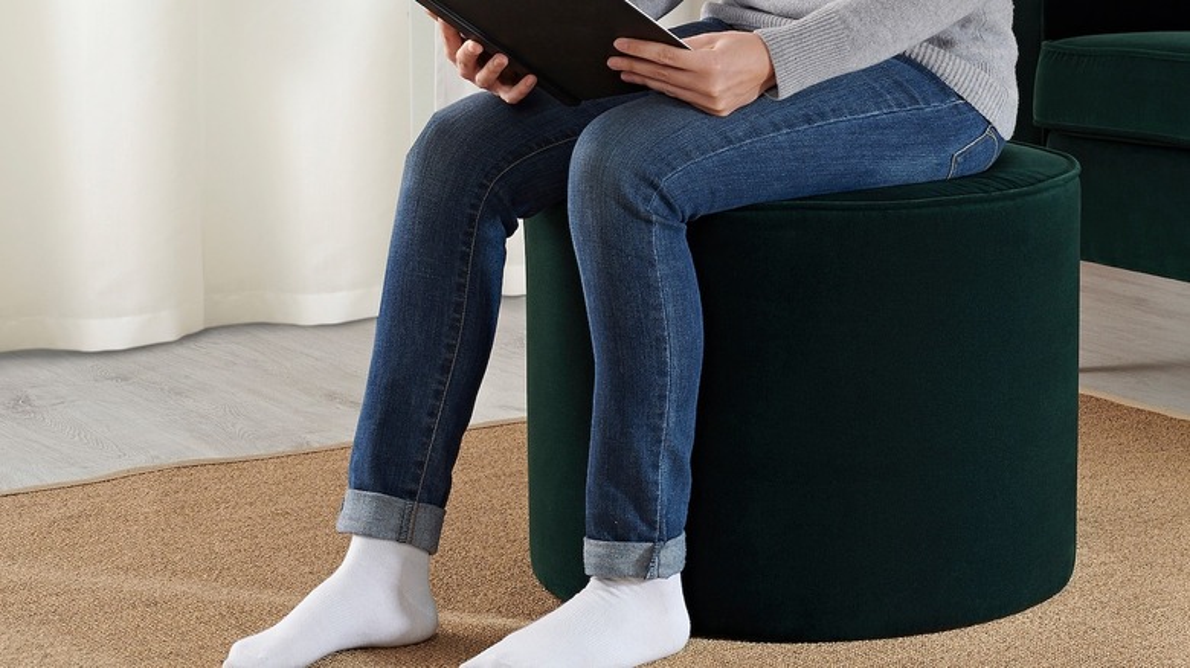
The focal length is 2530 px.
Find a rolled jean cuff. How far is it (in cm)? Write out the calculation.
Pixel: (391, 519)
Edge pixels: (340, 510), (441, 529)
Size in the image = sqrt((441 - 340)^2 + (529 - 510)^2) = 103 px
Physical size ≈ 10.3 cm
Distance = focal length * physical size / size in the image = 2530 * 10.3 / 103 = 253.0 cm
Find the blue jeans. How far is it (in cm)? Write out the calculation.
Pixel: (618, 272)
Edge pixels: (339, 519), (902, 57)
Size in the image = sqrt((902 - 339)^2 + (519 - 57)^2) = 728 px
Physical size ≈ 72.2 cm
Distance = focal length * physical size / size in the image = 2530 * 72.2 / 728 = 250.9 cm
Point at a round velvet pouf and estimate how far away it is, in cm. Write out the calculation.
Pixel: (850, 404)
Edge pixels: (530, 505), (1074, 336)
Size in the image = sqrt((1074 - 530)^2 + (505 - 336)^2) = 570 px
Physical size ≈ 57.4 cm
Distance = focal length * physical size / size in the image = 2530 * 57.4 / 570 = 254.8 cm
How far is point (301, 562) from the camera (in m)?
2.854
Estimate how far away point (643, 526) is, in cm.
245.0
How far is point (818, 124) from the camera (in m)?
2.487
